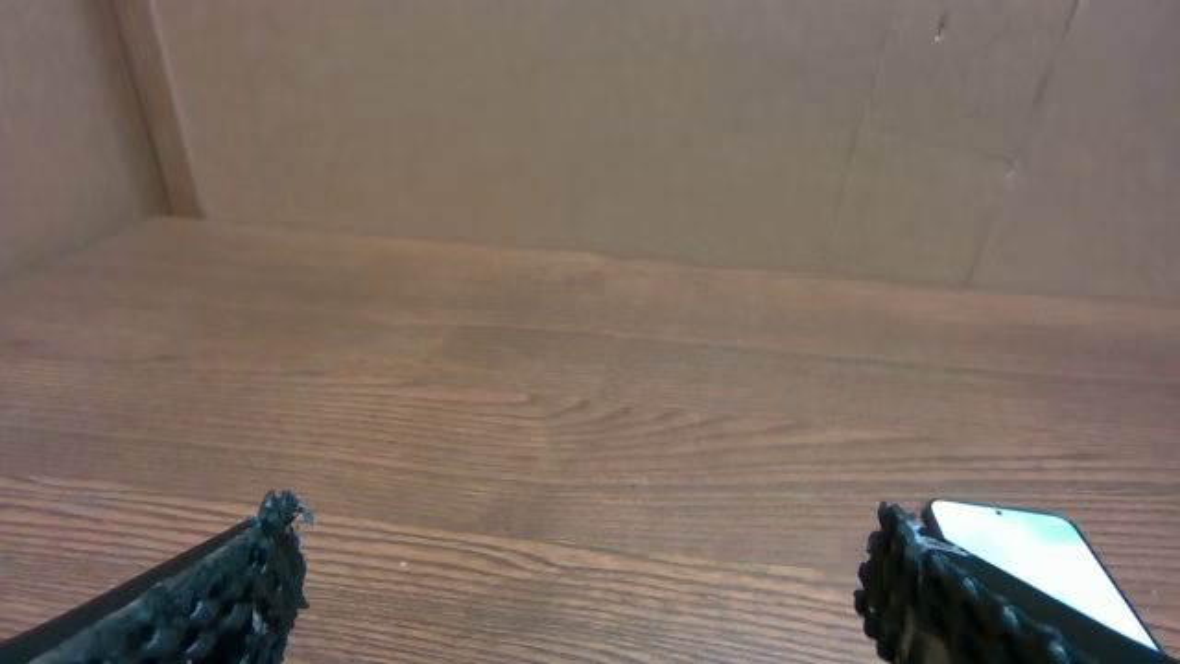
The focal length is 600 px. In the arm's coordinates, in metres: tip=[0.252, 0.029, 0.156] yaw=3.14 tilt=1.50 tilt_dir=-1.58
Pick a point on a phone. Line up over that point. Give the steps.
Phone: at (1029, 543)
Where the gripper would land: below the image
Gap right in the image ≈ 0.239 m
Gap up in the image ≈ 0.146 m
Image right, in the arm's axes = (cos(yaw), sin(yaw)) = (cos(3.14), sin(3.14)) = (-1.000, 0.002)
Image up, in the arm's axes = (-sin(yaw), cos(yaw)) = (-0.002, -1.000)
Move = gap right × image right + gap up × image up = 0.239 × (-1.000, 0.002) + 0.146 × (-0.002, -1.000) = (-0.239, -0.146) m
Target = tip + move = (0.252, 0.029) + (-0.239, -0.146) = (0.013, -0.117) m
Distance to move = √((-0.239)² + (-0.146)²) = 0.280 m
Lined up to begin with (within 0.02 m)? 0.280 ≥ 0.02, so no
